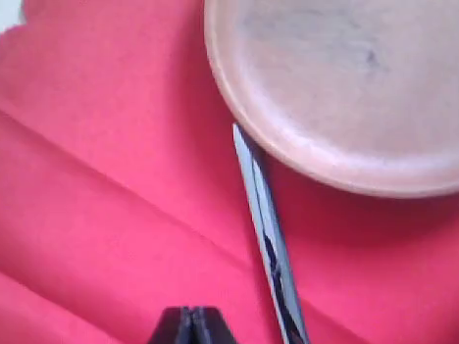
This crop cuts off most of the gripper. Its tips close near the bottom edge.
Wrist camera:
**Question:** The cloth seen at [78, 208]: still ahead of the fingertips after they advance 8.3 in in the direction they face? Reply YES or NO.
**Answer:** NO

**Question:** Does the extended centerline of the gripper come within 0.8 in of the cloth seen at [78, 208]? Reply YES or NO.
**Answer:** NO

